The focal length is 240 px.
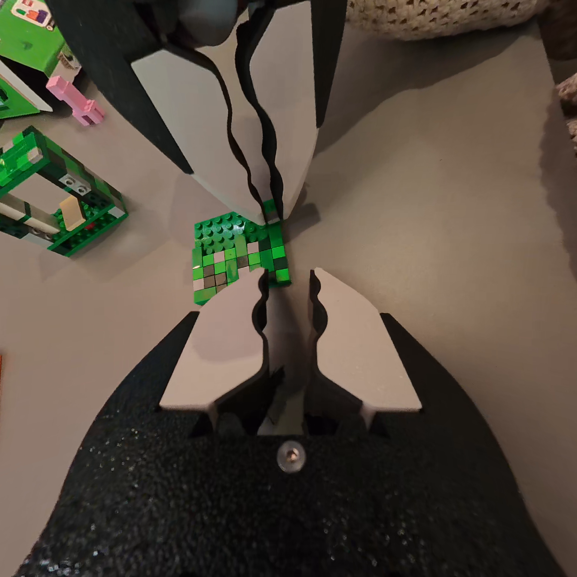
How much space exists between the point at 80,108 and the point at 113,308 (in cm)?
22.4

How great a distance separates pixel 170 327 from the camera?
16.3 cm

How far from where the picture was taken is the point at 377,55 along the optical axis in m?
0.19

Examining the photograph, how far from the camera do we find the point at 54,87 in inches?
9.02

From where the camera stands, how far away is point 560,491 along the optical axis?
0.317 feet

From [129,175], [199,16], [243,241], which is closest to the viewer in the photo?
[199,16]

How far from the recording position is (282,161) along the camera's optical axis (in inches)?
4.75

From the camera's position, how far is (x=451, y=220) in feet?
0.46

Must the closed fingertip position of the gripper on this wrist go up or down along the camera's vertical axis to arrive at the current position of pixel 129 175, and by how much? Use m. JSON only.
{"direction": "up", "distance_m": 0.094}

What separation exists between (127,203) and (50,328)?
0.12m

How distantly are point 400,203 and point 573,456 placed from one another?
14.0 cm

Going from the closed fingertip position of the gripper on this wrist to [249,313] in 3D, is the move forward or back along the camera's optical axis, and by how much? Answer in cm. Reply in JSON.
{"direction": "back", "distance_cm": 5.1}

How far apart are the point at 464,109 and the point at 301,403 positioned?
21.3 centimetres

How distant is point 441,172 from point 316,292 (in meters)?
0.12

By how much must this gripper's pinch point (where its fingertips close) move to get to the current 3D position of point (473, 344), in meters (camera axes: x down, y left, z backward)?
(0.037, -0.091, 0.025)

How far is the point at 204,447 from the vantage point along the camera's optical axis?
51 millimetres

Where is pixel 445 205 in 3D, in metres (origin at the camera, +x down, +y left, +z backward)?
(-0.050, -0.093, -0.144)

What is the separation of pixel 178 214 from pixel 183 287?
0.06m

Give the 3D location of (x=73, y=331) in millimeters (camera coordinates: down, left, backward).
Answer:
(32, 161, -181)

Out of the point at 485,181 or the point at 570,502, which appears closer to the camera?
the point at 570,502

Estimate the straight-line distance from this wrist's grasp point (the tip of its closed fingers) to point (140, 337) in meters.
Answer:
0.11

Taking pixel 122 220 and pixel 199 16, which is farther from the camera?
pixel 122 220

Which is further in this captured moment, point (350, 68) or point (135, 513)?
point (350, 68)

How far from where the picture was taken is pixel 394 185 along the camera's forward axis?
0.511ft

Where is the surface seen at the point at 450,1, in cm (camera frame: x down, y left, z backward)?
(-17.1, -9.6, -14.4)

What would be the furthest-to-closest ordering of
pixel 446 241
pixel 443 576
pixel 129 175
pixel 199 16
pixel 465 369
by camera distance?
1. pixel 129 175
2. pixel 446 241
3. pixel 465 369
4. pixel 199 16
5. pixel 443 576

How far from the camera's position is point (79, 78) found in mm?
299
